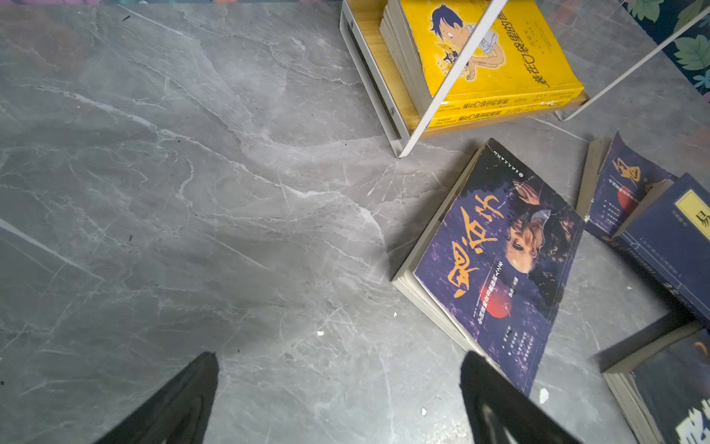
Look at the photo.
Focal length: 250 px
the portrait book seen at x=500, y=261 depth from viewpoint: 24.4 cm.
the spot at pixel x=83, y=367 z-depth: 17.7 cm.
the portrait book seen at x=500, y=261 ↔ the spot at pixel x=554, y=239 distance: 8.6 cm.
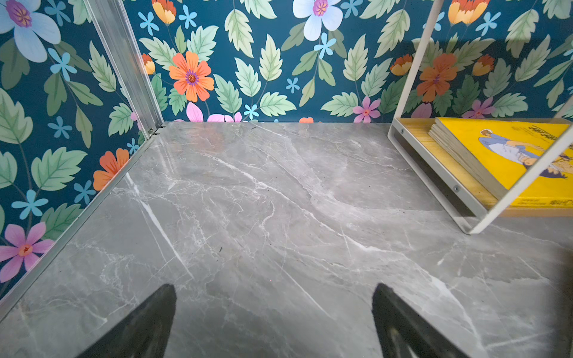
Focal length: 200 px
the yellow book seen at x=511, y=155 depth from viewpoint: 23.8 cm.
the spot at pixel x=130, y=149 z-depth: 41.6 cm.
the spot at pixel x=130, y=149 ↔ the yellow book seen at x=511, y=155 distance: 60.7 cm.
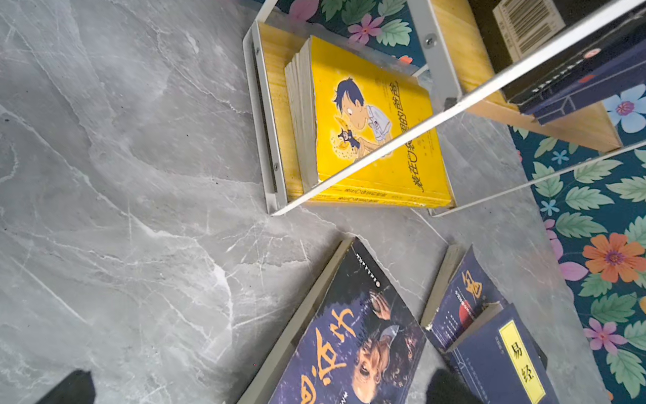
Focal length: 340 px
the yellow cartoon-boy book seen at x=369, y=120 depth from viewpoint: 38.7 cm.
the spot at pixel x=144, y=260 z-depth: 25.3 cm.
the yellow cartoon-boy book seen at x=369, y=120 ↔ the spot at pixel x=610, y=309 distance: 68.7 cm.
